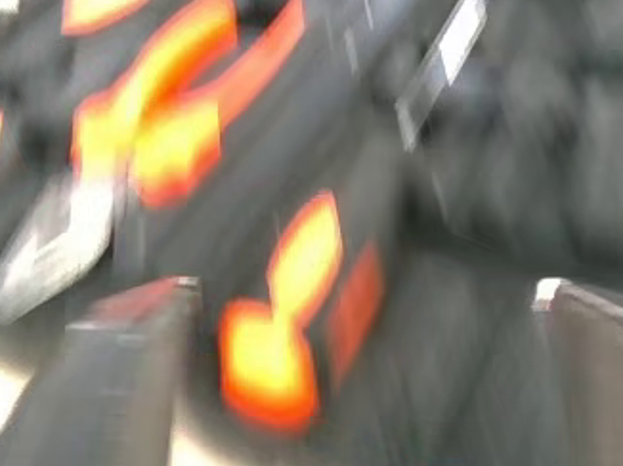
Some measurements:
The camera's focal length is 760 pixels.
In this image, the depth of pixel (312,455) is roughly 160 millimetres.
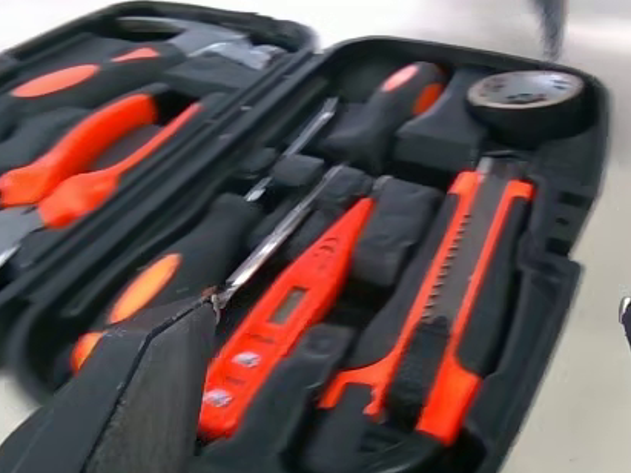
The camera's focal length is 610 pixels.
In this image, the depth of pixel (481,306) is roughly 180 millimetres.
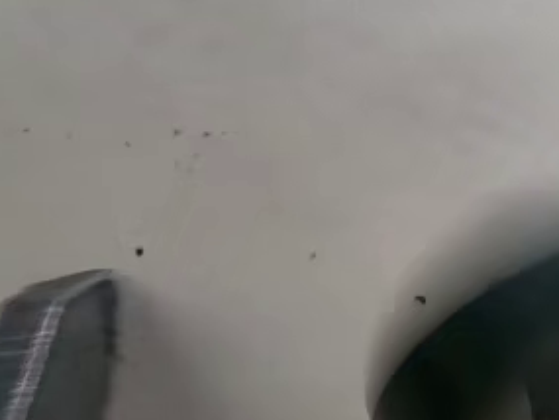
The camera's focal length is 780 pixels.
In this image, the depth of pixel (67,46) is roughly 126 millimetres.
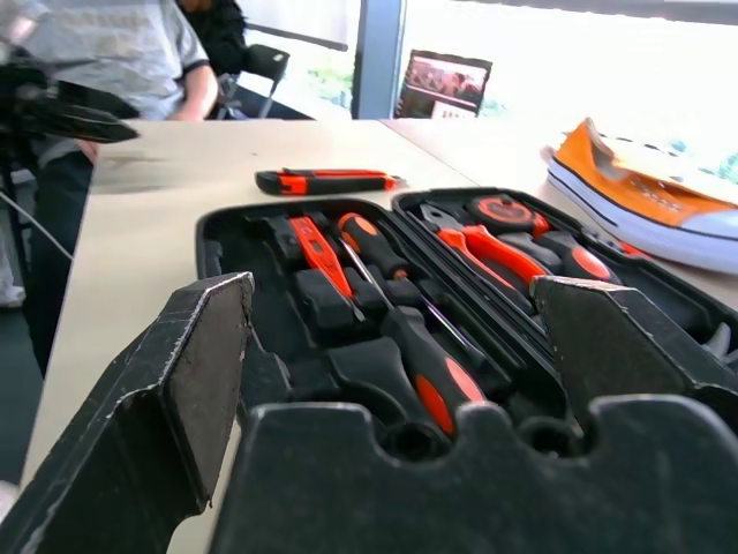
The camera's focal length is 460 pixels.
In this image, the depth of pixel (294,262) is roughly 298 millimetres.
